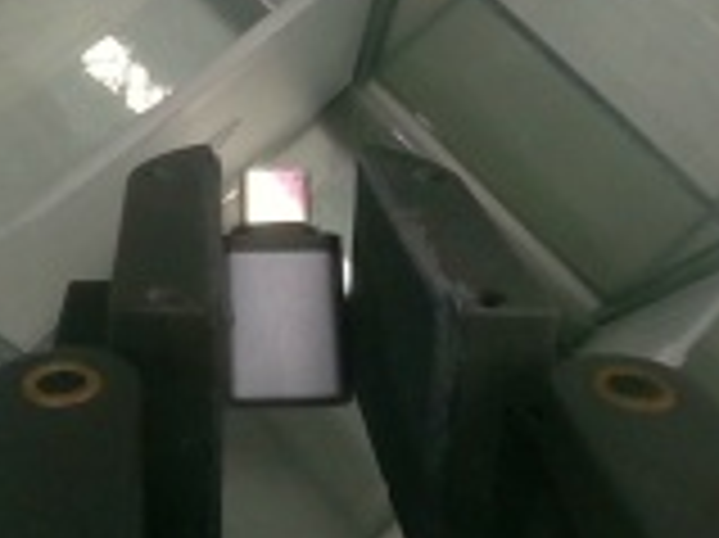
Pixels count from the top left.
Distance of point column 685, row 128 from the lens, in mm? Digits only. 147
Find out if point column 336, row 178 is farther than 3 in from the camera Yep
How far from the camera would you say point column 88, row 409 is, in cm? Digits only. 6.5
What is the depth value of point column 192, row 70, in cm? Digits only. 14.0
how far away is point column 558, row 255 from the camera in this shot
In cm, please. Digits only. 13.5
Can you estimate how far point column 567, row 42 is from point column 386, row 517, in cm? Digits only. 7.2
